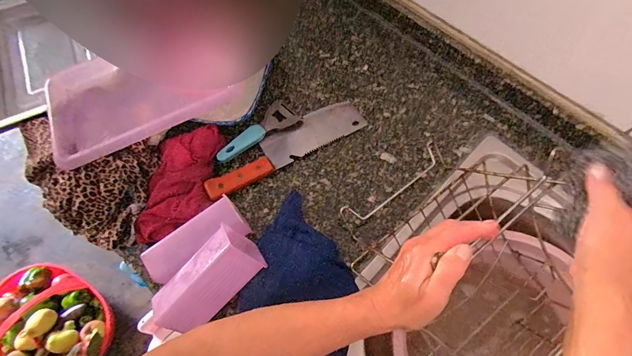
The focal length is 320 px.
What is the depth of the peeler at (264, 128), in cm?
50.6
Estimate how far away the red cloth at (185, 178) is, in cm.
45.8
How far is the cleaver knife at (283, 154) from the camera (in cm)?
49.6
